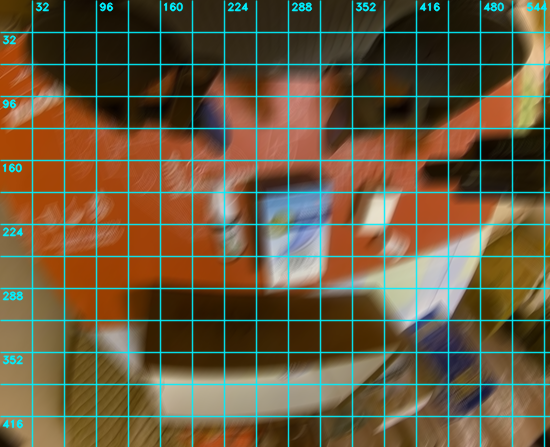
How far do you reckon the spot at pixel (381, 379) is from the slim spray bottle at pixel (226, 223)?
54.7cm

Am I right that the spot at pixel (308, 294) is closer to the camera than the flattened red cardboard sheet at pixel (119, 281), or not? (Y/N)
N

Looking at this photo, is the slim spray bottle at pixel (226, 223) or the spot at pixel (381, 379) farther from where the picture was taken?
the spot at pixel (381, 379)

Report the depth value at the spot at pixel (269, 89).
21.2cm

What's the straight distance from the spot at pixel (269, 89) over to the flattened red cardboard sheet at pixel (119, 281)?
28.0cm

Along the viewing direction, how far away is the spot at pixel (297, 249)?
25.7cm

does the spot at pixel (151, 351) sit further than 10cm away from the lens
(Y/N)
Y

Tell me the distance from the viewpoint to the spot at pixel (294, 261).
26.5cm

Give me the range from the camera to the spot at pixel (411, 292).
44.0cm

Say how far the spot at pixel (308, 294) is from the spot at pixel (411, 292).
24.5cm

